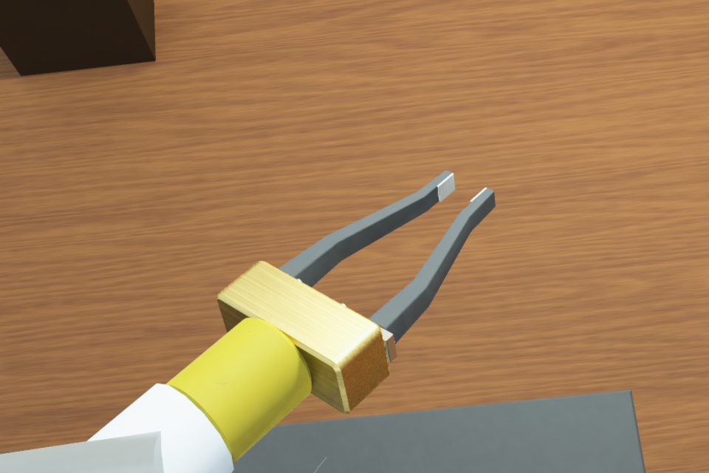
The spot at (483, 398) is at a depth of 1730 millimeters.
The estimated depth of the spot at (97, 321) from the camera is 1816 millimeters.
The spot at (296, 258) appears at a camera distance of 669 millimeters.
Seen from the camera, the spot at (168, 395) lies at a depth of 576 millimeters.
From where the picture was taken, the spot at (430, 395) is about 1738 millimeters away.
The picture puts the spot at (55, 456) at a depth of 547 millimeters.
Measured point to point, the spot at (430, 395) and the spot at (168, 395) are 1191 millimeters apart.
The depth of the spot at (377, 383) is 619 millimeters.
